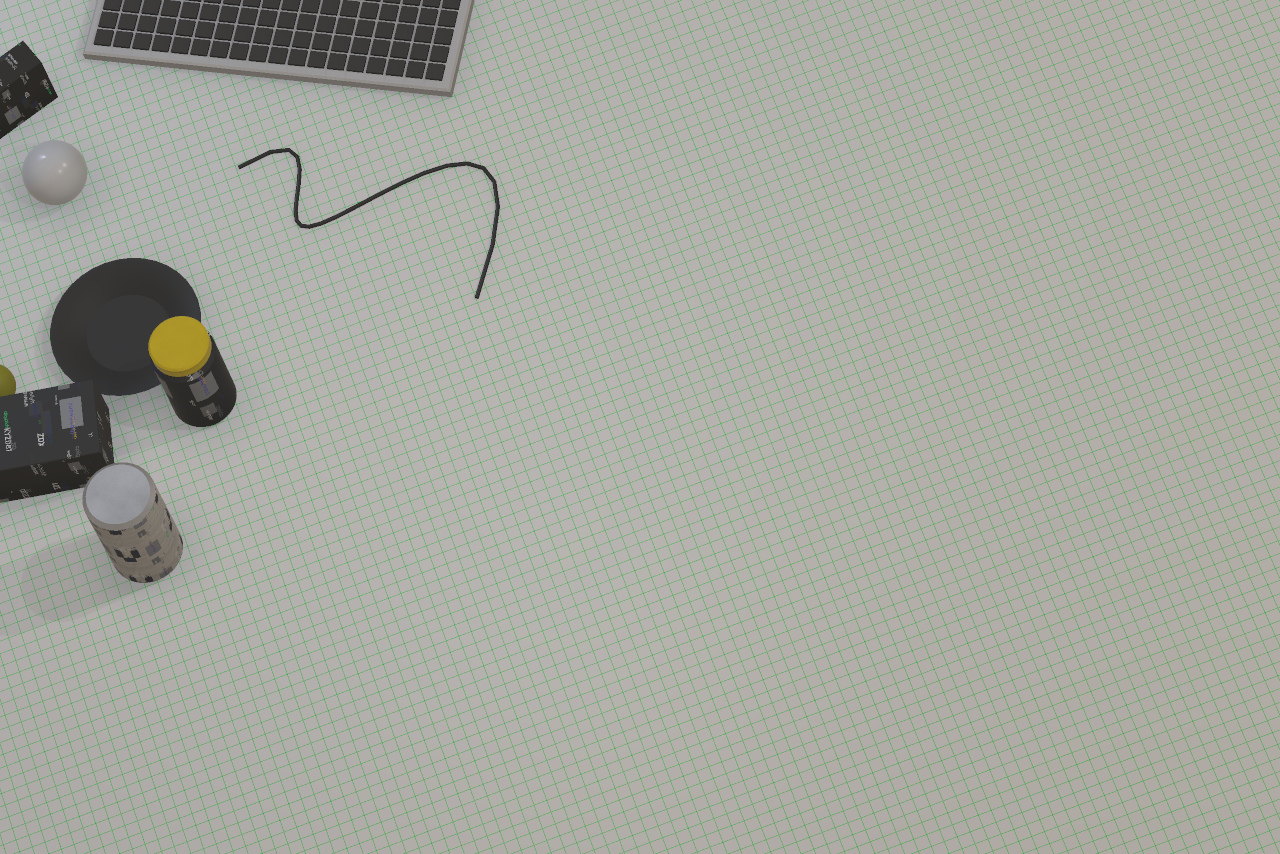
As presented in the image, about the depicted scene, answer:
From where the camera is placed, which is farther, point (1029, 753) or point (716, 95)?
point (716, 95)

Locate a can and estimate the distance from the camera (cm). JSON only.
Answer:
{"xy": [132, 522], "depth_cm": 489.9}

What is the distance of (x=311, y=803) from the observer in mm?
4890

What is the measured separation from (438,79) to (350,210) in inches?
5.90

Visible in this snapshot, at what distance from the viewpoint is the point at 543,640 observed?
4.927m

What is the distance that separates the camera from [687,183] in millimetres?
5106

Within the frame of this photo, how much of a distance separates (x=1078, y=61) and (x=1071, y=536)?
0.477 meters

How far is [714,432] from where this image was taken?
499.2 centimetres

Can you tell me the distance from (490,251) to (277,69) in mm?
285

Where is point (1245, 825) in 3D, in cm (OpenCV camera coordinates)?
(51.7, 34.0, 475.9)

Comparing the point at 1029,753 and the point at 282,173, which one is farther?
the point at 282,173

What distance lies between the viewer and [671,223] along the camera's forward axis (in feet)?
16.699

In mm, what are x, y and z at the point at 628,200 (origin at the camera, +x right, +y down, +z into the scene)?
(-11, -207, 5106)

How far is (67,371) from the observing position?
509.1 centimetres

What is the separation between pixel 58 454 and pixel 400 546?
1.046ft

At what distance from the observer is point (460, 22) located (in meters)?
5.197

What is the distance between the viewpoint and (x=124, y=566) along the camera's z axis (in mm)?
4975
